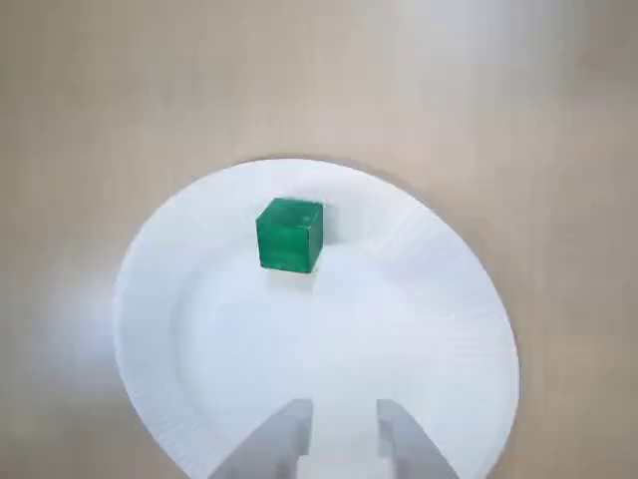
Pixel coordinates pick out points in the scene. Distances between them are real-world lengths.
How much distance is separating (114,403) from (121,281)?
87 mm

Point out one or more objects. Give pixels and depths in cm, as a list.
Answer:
- small bright green cube (289, 234): 12.7 cm

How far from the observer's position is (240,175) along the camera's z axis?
0.14 meters

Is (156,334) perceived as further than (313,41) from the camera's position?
Yes

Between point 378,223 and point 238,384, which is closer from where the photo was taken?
point 378,223

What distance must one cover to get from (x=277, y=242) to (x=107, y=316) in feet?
0.39

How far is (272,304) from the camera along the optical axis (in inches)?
6.58

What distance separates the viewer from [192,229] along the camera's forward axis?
15.7 centimetres

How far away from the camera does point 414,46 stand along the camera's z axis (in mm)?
128

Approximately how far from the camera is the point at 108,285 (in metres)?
0.18

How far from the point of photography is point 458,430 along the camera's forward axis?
0.16 metres

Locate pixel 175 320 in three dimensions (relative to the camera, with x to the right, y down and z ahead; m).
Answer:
(-0.059, 0.030, 0.176)

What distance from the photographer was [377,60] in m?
0.13

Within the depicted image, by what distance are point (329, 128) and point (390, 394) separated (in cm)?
12.4

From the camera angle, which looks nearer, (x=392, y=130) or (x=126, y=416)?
(x=392, y=130)

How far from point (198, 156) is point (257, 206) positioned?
0.04 meters

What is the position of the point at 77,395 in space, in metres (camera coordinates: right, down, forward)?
(-0.131, 0.082, 0.213)

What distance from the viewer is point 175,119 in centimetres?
15.3
